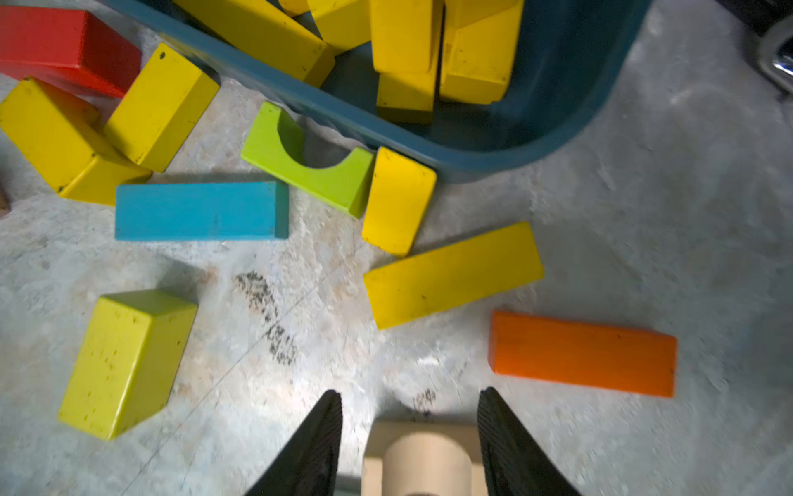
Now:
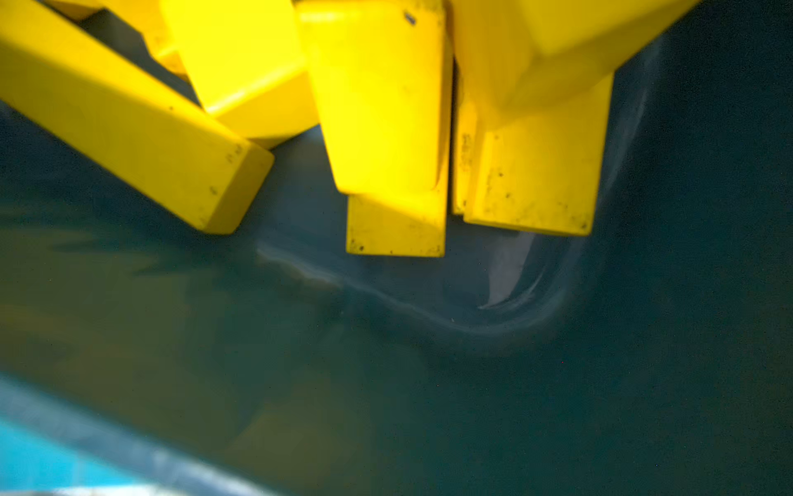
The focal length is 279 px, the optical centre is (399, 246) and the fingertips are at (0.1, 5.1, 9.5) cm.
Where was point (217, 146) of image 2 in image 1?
[308, 45]
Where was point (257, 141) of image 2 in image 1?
[330, 46]
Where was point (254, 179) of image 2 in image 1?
[326, 68]
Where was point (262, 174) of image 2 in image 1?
[330, 67]
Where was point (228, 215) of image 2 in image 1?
[313, 81]
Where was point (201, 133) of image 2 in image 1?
[300, 37]
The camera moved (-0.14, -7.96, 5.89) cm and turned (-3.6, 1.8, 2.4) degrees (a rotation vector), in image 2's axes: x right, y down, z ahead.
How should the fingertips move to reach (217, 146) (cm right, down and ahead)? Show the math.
Match in image 1: (308, 45)
Lens distortion: small, but non-square pixels can throw off triangulation
Depth by eye ≈ 8.0 cm
Right of the camera ≈ -5.3 cm
Down from the camera ≈ -2.7 cm
From the fingertips = (right, down, depth) - fingertips = (-5.3, -2.7, 8.0) - (0.1, 5.1, 9.5) = (-5.4, -7.8, -1.5) cm
Between the fingers? no
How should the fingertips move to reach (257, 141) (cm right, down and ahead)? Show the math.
Match in image 1: (330, 46)
Lens distortion: small, but non-square pixels can throw off triangulation
Depth by eye ≈ 8.6 cm
Right of the camera ≈ -4.4 cm
Down from the camera ≈ -3.0 cm
From the fingertips = (right, down, depth) - fingertips = (-4.4, -3.0, 8.6) - (0.1, 5.1, 9.5) = (-4.5, -8.1, -0.9) cm
Between the fingers? no
